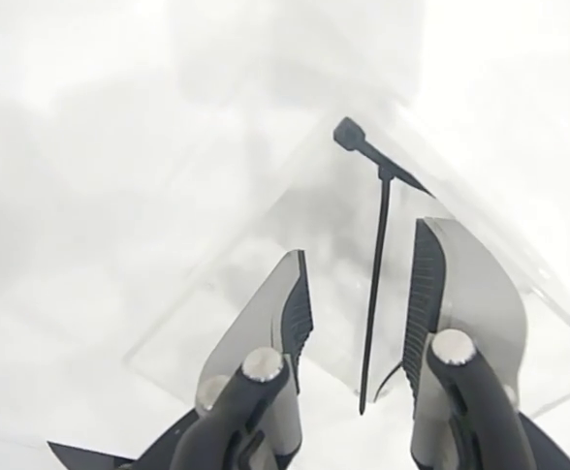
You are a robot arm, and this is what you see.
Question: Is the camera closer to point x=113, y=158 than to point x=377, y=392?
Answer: yes

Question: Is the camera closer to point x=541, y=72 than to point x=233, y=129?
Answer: yes

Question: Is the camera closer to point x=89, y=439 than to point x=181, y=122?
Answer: no

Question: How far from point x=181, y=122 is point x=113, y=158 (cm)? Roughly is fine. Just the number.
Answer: 3

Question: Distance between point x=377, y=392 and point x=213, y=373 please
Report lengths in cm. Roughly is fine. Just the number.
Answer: 10

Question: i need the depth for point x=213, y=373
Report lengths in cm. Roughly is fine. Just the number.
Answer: 9

